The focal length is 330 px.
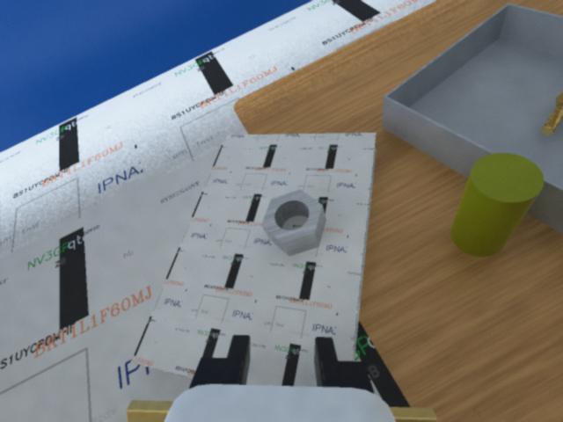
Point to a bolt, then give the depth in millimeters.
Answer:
[555, 116], 254 millimeters

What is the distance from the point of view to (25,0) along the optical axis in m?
0.435

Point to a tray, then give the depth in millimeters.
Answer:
(491, 100), 292 millimeters

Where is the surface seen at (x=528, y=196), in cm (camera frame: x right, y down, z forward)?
(12.7, -0.7, 17.1)

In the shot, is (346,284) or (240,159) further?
(240,159)

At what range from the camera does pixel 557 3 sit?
13.55 inches

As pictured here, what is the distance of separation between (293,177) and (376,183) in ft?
0.227

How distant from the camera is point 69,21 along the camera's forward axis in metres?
0.468

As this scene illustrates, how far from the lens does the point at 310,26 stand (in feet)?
1.430

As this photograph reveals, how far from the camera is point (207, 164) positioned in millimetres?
339

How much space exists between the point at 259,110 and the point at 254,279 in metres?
0.207

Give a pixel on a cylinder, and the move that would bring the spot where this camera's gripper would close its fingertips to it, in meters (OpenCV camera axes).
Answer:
(494,202), offset (0.112, -0.081, -0.008)

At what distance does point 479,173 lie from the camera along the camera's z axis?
0.185 meters

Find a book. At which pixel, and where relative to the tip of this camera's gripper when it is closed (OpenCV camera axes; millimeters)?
(257, 274), offset (-17, -31, 49)

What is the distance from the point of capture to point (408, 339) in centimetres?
20.8

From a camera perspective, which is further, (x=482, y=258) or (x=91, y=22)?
(x=91, y=22)

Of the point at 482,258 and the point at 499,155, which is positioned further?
the point at 482,258

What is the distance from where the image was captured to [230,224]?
0.263 metres

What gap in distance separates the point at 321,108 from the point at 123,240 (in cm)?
23.3

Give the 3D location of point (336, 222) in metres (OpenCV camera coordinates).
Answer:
(0.040, 0.009, 0.241)

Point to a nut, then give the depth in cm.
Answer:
(289, 210), 24.6 cm

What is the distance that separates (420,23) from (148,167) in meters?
0.348
